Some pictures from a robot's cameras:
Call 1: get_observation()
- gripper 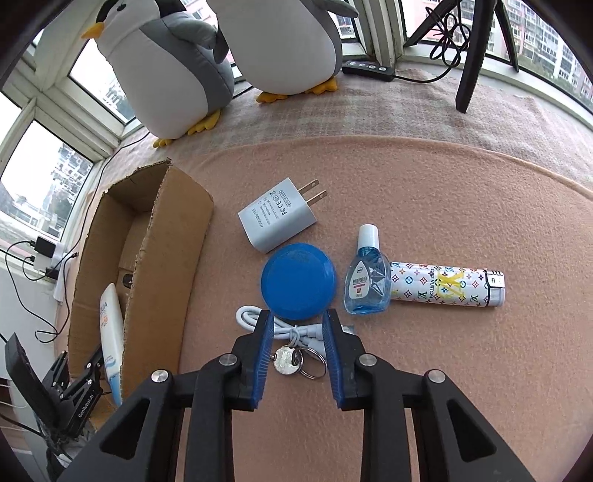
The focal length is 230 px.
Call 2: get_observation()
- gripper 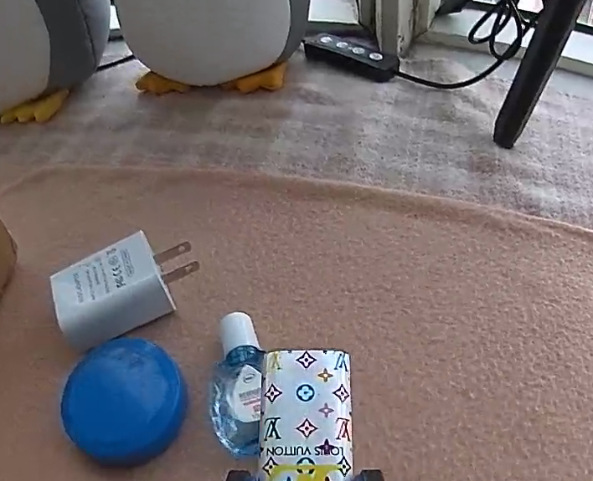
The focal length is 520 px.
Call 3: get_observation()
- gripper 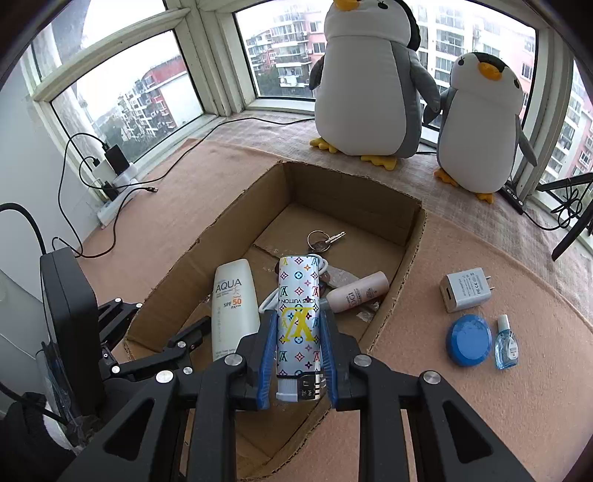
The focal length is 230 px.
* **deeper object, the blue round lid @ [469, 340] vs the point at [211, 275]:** The point at [211, 275].
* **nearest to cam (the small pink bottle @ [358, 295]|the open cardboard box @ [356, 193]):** The small pink bottle.
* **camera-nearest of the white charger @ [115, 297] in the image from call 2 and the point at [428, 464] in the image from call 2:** The point at [428, 464] in the image from call 2.
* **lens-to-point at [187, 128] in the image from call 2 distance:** 31 centimetres.
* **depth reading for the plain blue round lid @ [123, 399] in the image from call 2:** 17 centimetres.
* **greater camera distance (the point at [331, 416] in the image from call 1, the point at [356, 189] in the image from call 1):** The point at [356, 189] in the image from call 1.
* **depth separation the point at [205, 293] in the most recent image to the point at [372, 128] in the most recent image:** 5 centimetres.
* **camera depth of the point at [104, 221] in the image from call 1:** 21 centimetres.
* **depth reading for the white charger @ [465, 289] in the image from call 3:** 17 centimetres.
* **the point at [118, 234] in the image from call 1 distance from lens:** 23 centimetres.
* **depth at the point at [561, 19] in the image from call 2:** 23 centimetres.
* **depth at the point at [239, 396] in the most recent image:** 6 centimetres.
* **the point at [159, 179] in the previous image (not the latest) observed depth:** 27 centimetres.
